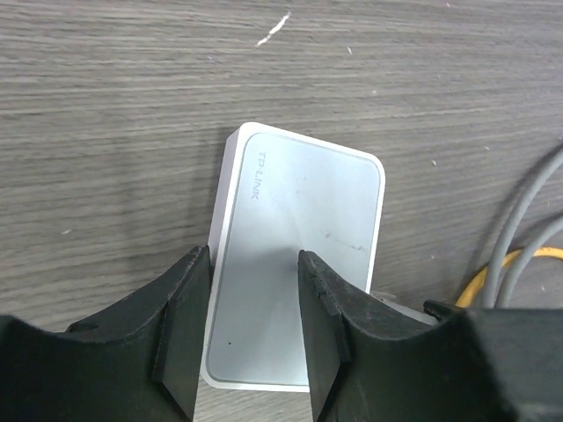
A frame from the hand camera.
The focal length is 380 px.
Of the point at (x=133, y=173) and the point at (x=392, y=98), the lower depth value goes to the point at (x=133, y=173).
The camera sees the point at (x=113, y=92) at a depth of 14.6 cm.
The camera depth at the point at (x=233, y=199) is 14.3 cm.
From the look of it, the point at (x=120, y=174) is 14.7 cm from the camera.
The point at (x=274, y=149) and the point at (x=113, y=92) are 6.7 cm apart.
Taking depth into account, the point at (x=295, y=176) and the point at (x=392, y=98) are 8.7 cm apart.
